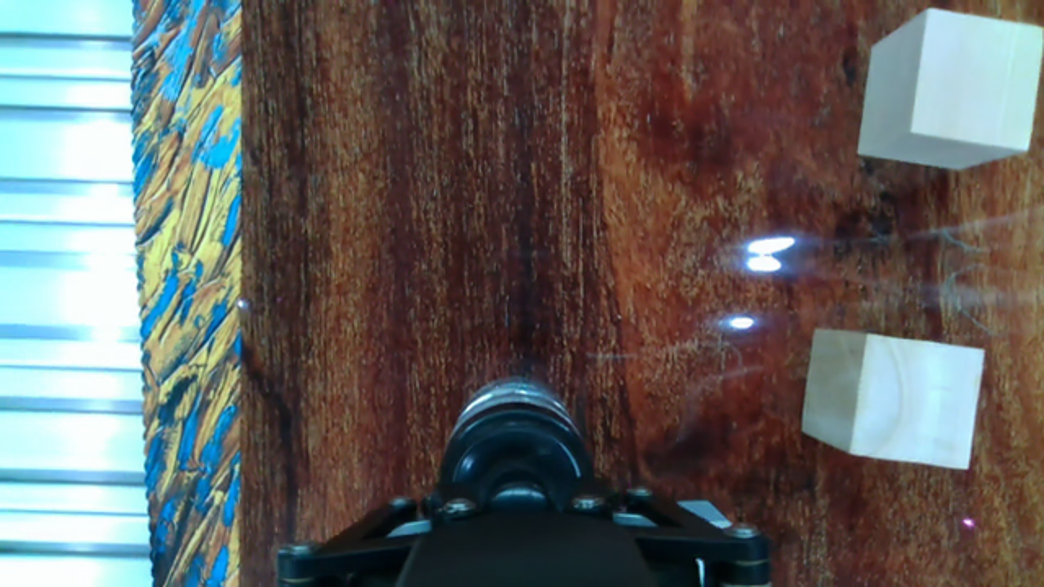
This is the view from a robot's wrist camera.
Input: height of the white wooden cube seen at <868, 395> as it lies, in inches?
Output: 2.3in
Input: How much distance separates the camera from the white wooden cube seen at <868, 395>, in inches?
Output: 13.8in
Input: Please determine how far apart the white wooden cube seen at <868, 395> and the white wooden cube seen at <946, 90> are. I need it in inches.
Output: 5.8in
